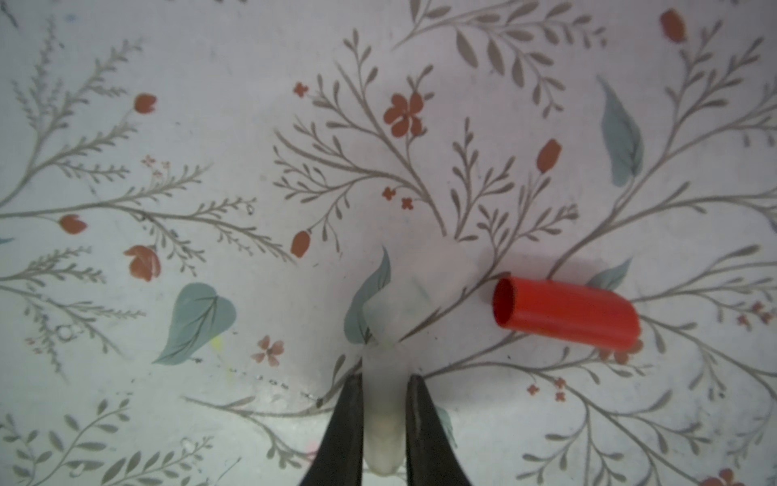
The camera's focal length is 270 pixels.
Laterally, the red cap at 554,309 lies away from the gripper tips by 5 cm to the right.
